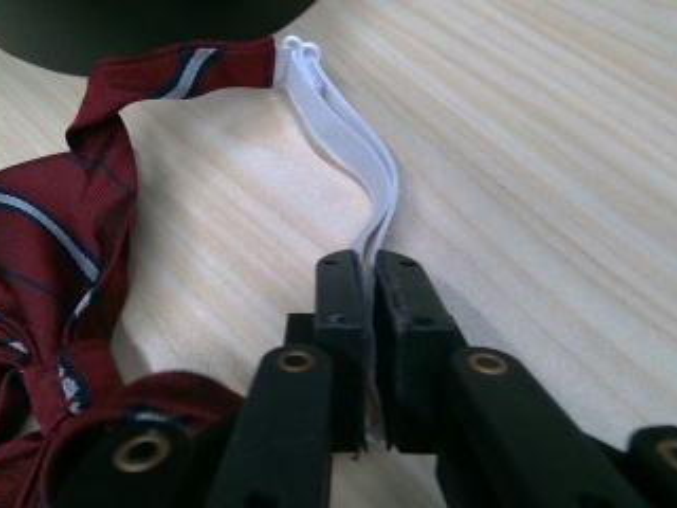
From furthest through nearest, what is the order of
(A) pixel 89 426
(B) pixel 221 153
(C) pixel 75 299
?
(B) pixel 221 153
(C) pixel 75 299
(A) pixel 89 426

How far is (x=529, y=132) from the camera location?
127mm

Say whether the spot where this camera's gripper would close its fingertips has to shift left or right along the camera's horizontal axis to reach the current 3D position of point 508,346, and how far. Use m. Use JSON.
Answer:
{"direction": "right", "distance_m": 0.036}

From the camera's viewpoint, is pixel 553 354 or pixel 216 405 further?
pixel 553 354

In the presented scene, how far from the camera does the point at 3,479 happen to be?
0.090 metres

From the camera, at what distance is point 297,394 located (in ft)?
0.199

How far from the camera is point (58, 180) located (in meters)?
0.117

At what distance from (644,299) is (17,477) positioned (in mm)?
142

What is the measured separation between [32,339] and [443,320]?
0.090 metres

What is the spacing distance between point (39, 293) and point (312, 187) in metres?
0.070

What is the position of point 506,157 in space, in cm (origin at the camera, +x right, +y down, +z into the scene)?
(4.5, -2.6, 12.4)

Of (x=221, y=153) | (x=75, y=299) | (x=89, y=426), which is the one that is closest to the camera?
(x=89, y=426)

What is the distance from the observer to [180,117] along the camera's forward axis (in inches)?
5.18

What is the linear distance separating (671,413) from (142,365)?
12.0 centimetres

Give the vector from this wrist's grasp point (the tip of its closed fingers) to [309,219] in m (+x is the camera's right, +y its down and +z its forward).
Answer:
(-0.011, -0.016, 0.008)

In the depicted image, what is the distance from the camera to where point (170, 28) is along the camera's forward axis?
0.121 metres

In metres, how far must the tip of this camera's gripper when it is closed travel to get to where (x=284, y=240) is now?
0.021

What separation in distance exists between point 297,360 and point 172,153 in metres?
0.085

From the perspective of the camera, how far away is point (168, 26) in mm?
120

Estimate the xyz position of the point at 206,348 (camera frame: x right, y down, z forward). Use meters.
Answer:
(-0.032, 0.023, 0.110)

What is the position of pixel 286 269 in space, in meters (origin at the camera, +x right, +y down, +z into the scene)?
(-0.013, 0.004, 0.116)

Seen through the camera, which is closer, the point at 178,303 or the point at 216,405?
the point at 216,405

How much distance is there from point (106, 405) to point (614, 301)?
112mm

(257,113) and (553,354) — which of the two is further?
(257,113)

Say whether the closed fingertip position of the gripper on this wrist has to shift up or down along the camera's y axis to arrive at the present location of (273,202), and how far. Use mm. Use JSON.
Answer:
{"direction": "up", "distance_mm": 20}

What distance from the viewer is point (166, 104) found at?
0.438ft

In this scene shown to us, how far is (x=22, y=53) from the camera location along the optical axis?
135mm
